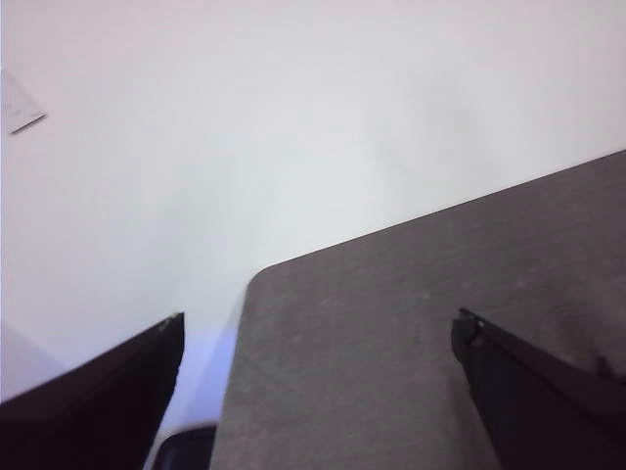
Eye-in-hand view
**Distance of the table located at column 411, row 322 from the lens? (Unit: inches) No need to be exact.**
28 inches

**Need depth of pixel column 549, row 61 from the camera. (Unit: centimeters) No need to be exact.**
72 centimeters

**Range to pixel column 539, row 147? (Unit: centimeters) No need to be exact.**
81 centimeters

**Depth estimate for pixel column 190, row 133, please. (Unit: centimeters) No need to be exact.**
84 centimeters

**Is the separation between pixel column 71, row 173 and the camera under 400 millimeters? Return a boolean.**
false

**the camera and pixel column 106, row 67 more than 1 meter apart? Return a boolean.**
false

